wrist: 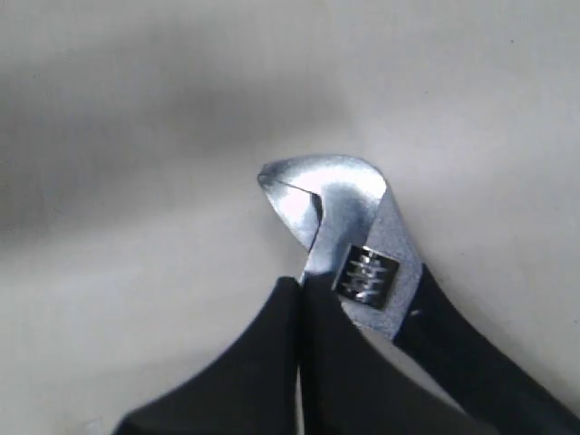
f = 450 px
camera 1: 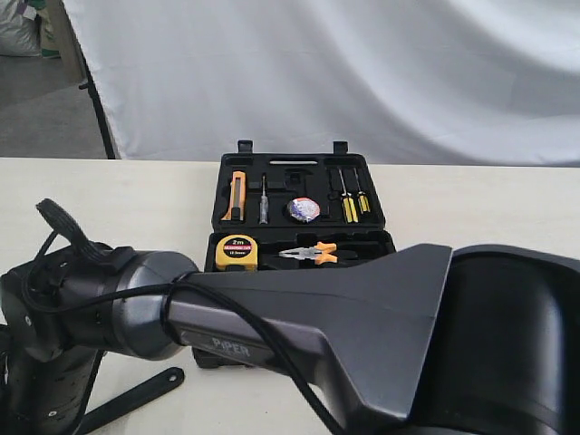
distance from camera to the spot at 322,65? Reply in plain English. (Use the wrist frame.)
About 6 in from the camera.
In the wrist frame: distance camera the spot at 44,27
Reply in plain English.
It's roughly 6 in from the lens.
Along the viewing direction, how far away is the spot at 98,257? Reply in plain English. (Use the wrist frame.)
The camera is 6 in from the spot at 98,257.
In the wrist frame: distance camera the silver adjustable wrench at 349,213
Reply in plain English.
It's roughly 5 in from the lens.
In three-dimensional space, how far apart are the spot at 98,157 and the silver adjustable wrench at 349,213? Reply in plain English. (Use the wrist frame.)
Somewhere around 4 in.
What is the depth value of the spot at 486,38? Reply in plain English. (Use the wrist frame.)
The camera is 5 in from the spot at 486,38.
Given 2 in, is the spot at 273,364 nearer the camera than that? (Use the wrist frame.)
No.
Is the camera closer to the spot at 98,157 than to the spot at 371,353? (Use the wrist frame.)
No.
